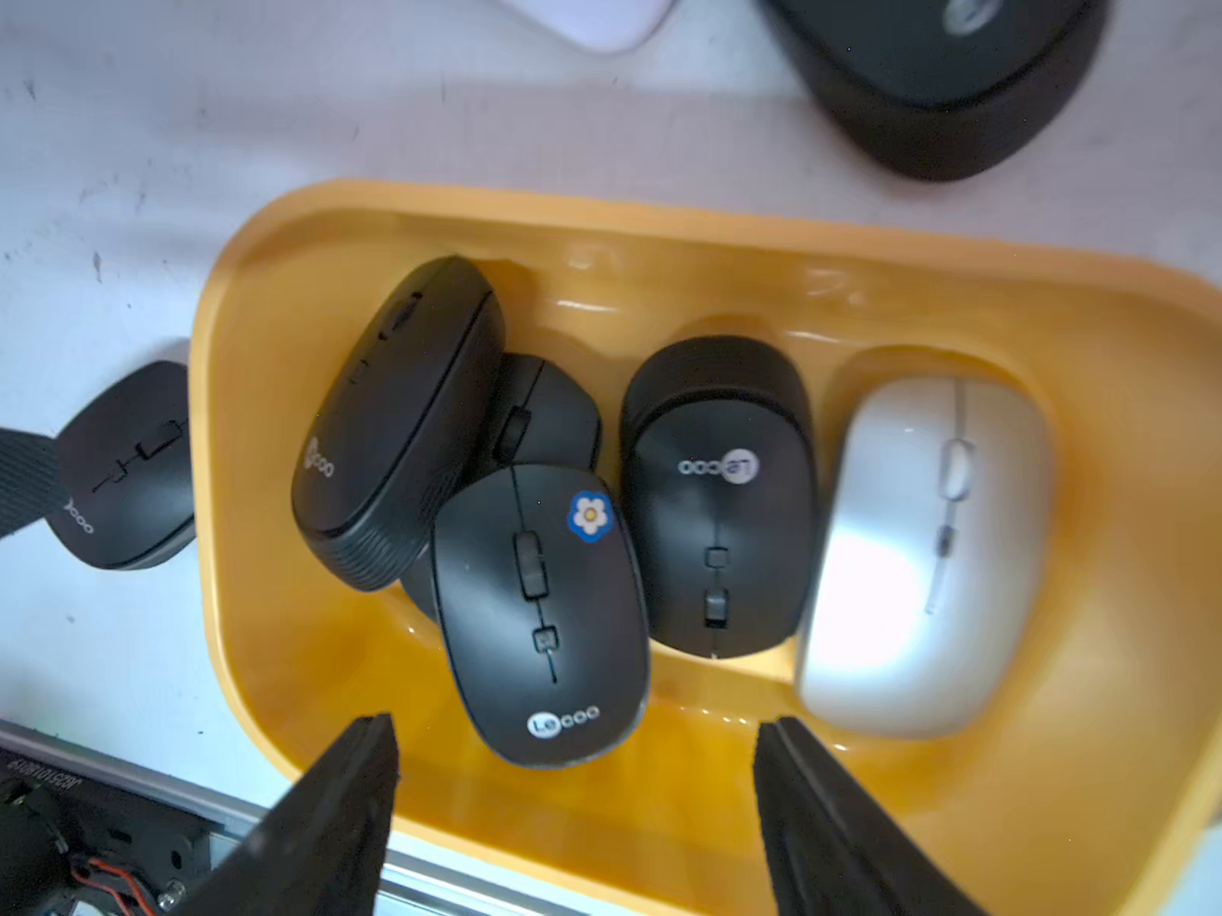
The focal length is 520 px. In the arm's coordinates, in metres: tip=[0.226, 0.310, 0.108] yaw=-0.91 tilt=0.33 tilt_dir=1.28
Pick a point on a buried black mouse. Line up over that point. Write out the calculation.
Buried black mouse: pixel (544, 411)
Spot straight below the gripper: (629, 611)
Error right in the picture ≈ -0.031 m
Error up in the picture ≈ 0.050 m
Picture right, in the arm's axes = (cos(yaw), sin(yaw)) = (cos(-0.91), sin(-0.91)) = (0.614, -0.790)
Picture up, in the arm's axes = (-sin(yaw), cos(yaw)) = (0.790, 0.614)
Move = error right · picture right + error up · picture up = -0.031 · (0.614, -0.790) + 0.050 · (0.790, 0.614) = (0.020, 0.055) m
Target = tip + move = (0.226, 0.310) + (0.020, 0.055) = (0.246, 0.365) m
Length of the move = √(0.020² + 0.055²) = 0.059 m
Already lined up (within 0.02 m)? 0.059 ≥ 0.02, so no
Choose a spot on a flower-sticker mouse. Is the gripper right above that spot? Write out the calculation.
Flower-sticker mouse: pixel (540, 610)
Spot straight below the gripper: (629, 611)
Error right in the picture ≈ -0.024 m
Error up in the picture ≈ 0.001 m
Picture right, in the arm's axes = (cos(yaw), sin(yaw)) = (cos(-0.91), sin(-0.91)) = (0.614, -0.790)
Picture up, in the arm's axes = (-sin(yaw), cos(yaw)) = (0.790, 0.614)
Move = error right · picture right + error up · picture up = -0.024 · (0.614, -0.790) + 0.001 · (0.790, 0.614) = (-0.014, 0.020) m
Target = tip + move = (0.226, 0.310) + (-0.014, 0.020) = (0.212, 0.330) m
Length of the move = √((-0.014)² + 0.020²) = 0.024 m
Lined up (within 0.02 m)? 0.024 ≥ 0.02, so no
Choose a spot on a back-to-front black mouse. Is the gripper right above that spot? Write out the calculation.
Back-to-front black mouse: pixel (719, 499)
Spot straight below the gripper: (629, 611)
Error right in the picture ≈ 0.023 m
Error up in the picture ≈ 0.029 m
Picture right, in the arm's axes = (cos(yaw), sin(yaw)) = (cos(-0.91), sin(-0.91)) = (0.614, -0.790)
Picture up, in the arm's axes = (-sin(yaw), cos(yaw)) = (0.790, 0.614)
Move = error right · picture right + error up · picture up = 0.023 · (0.614, -0.790) + 0.029 · (0.790, 0.614) = (0.037, 0.000) m
Target = tip + move = (0.226, 0.310) + (0.037, 0.000) = (0.263, 0.310) m
Length of the move = √(0.037² + 0.000²) = 0.037 m
Lined up (within 0.02 m)? 0.037 ≥ 0.02, so no
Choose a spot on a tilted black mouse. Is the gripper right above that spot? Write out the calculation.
Tilted black mouse: pixel (401, 419)
Spot straight below the gripper: (629, 611)
Error right in the picture ≈ -0.063 m
Error up in the picture ≈ 0.051 m
Picture right, in the arm's axes = (cos(yaw), sin(yaw)) = (cos(-0.91), sin(-0.91)) = (0.614, -0.790)
Picture up, in the arm's axes = (-sin(yaw), cos(yaw)) = (0.790, 0.614)
Move = error right · picture right + error up · picture up = -0.063 · (0.614, -0.790) + 0.051 · (0.790, 0.614) = (0.002, 0.081) m
Target = tip + move = (0.226, 0.310) + (0.002, 0.081) = (0.228, 0.391) m
Length of the move = √(0.002² + 0.081²) = 0.081 m
Lined up (within 0.02 m)? 0.081 ≥ 0.02, so no
